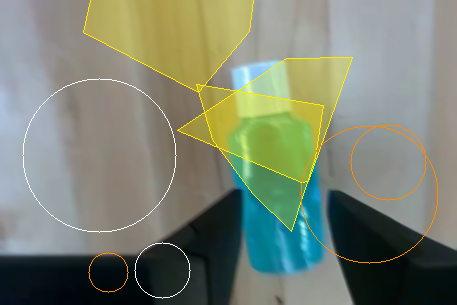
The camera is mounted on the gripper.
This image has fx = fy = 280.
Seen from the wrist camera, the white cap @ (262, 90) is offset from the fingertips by 0.4 inches left.
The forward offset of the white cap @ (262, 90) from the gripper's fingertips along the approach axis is 0.8 inches.
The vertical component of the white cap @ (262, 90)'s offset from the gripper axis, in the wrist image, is 1.6 inches up.
